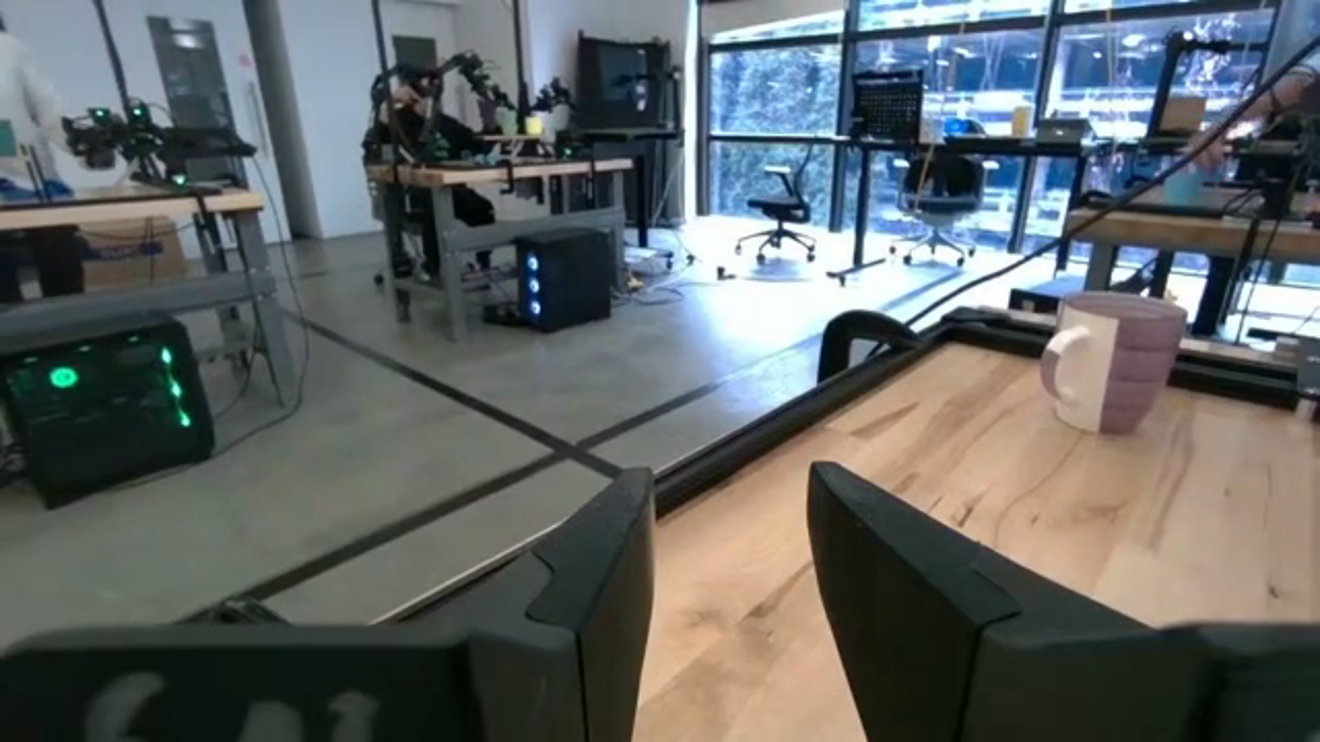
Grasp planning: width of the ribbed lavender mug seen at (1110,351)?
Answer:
0.3 feet
